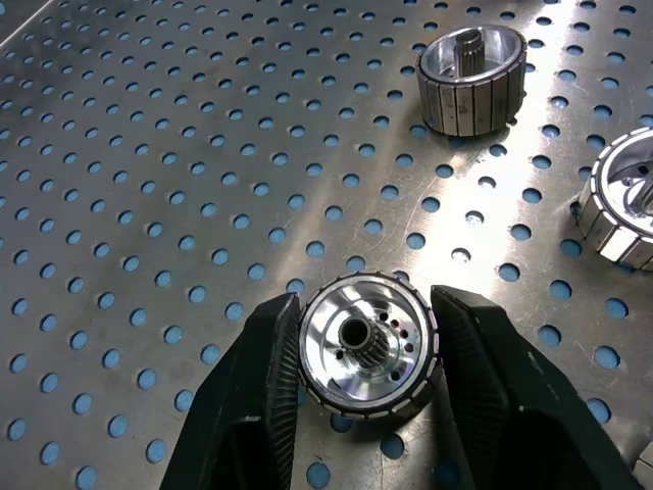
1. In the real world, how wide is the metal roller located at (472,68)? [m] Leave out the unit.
0.035
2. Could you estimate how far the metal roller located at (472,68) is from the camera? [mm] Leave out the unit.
138
